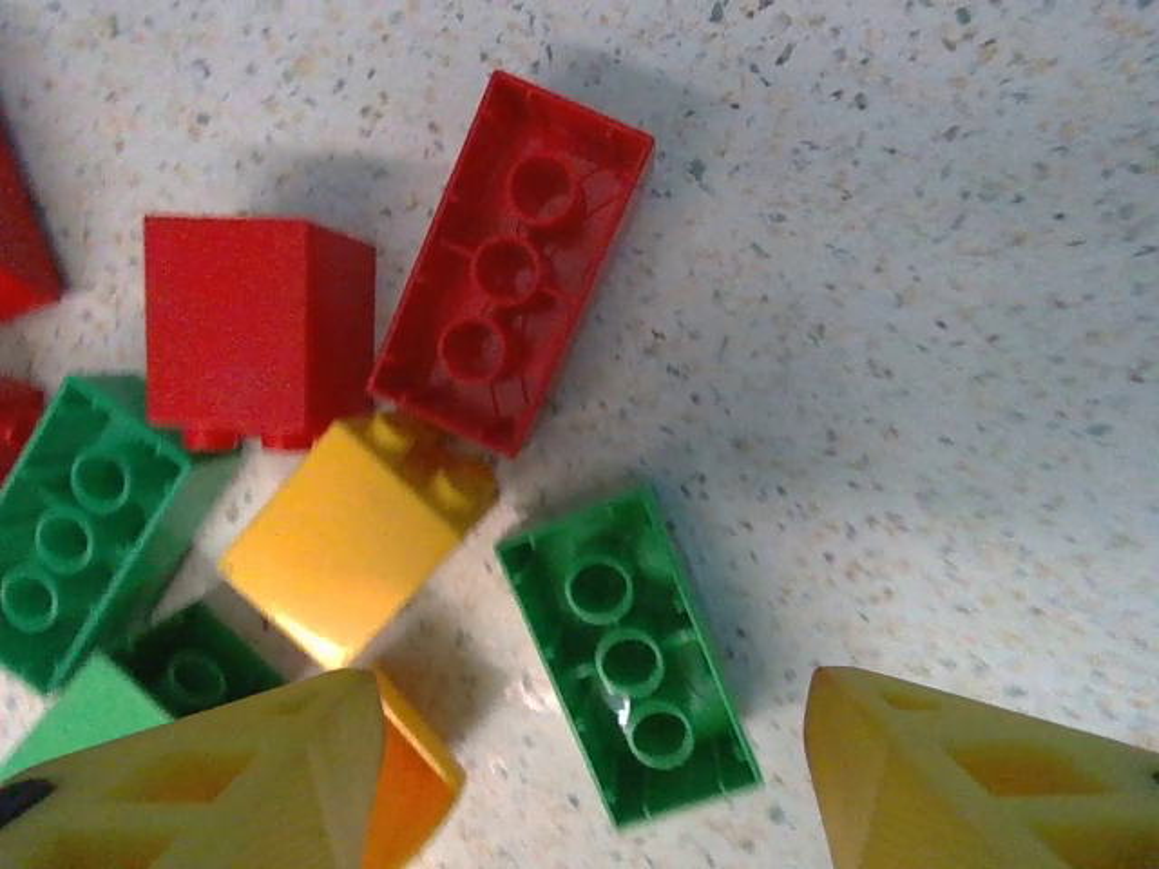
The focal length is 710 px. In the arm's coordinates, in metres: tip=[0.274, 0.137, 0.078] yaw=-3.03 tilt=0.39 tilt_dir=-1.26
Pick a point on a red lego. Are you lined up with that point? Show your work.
Red lego: pixel (511, 263)
Spot straight below the gripper: (609, 603)
Offset right in the picture: about -0.019 m
Offset up in the picture: about 0.066 m
Picture right, in the arm's axes = (cos(yaw), sin(yaw)) = (cos(-3.03), sin(-3.03)) = (-0.994, -0.111)
Picture up, in the arm's axes = (-sin(yaw), cos(yaw)) = (0.111, -0.994)
Move = offset right * picture right + offset up * picture up = -0.019 * (-0.994, -0.111) + 0.066 * (0.111, -0.994) = (0.026, -0.063) m
New position = tip + move = (0.274, 0.137) + (0.026, -0.063) = (0.300, 0.074) m
Distance to move = sqrt(0.026^2 + (-0.063)^2) = 0.068 m
Lined up (within 0.02 m)? 0.068 >= 0.02, so no
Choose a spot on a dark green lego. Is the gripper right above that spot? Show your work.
Dark green lego: pixel (629, 654)
Spot straight below the gripper: (609, 603)
Offset right in the picture: about 0.003 m
Offset up in the picture: about -0.012 m
Picture right, in the arm's axes = (cos(yaw), sin(yaw)) = (cos(-3.03), sin(-3.03)) = (-0.994, -0.111)
Picture up, in the arm's axes = (-sin(yaw), cos(yaw)) = (0.111, -0.994)
Move = offset right * picture right + offset up * picture up = 0.003 * (-0.994, -0.111) + (-0.012) * (0.111, -0.994) = (-0.004, 0.012) m
New position = tip + move = (0.274, 0.137) + (-0.004, 0.012) = (0.270, 0.149) m
Distance to move = sqrt((-0.004)^2 + 0.012^2) = 0.013 m
Lined up (within 0.02 m)? 0.013 < 0.02, so yes
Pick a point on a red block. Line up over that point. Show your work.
Red block: pixel (256, 326)
Spot straight below the gripper: (609, 603)
Offset right in the picture: about -0.063 m
Offset up in the picture: about 0.053 m
Picture right, in the arm's axes = (cos(yaw), sin(yaw)) = (cos(-3.03), sin(-3.03)) = (-0.994, -0.111)
Picture up, in the arm's axes = (-sin(yaw), cos(yaw)) = (0.111, -0.994)
Move = offset right * picture right + offset up * picture up = -0.063 * (-0.994, -0.111) + 0.053 * (0.111, -0.994) = (0.069, -0.046) m
New position = tip + move = (0.274, 0.137) + (0.069, -0.046) = (0.343, 0.091) m
Distance to move = sqrt(0.069^2 + (-0.046)^2) = 0.083 m
Already lined up (within 0.02 m)? 0.083 >= 0.02, so no
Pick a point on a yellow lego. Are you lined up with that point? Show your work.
Yellow lego: pixel (354, 533)
Spot straight below the gripper: (609, 603)
Offset right in the picture: about -0.047 m
Offset up in the picture: about 0.015 m
Picture right, in the arm's axes = (cos(yaw), sin(yaw)) = (cos(-3.03), sin(-3.03)) = (-0.994, -0.111)
Picture up, in the arm's axes = (-sin(yaw), cos(yaw)) = (0.111, -0.994)
Move = offset right * picture right + offset up * picture up = -0.047 * (-0.994, -0.111) + 0.015 * (0.111, -0.994) = (0.048, -0.010) m
New position = tip + move = (0.274, 0.137) + (0.048, -0.010) = (0.322, 0.127) m
Distance to move = sqrt(0.048^2 + (-0.010)^2) = 0.049 m
Lined up (within 0.02 m)? 0.049 >= 0.02, so no
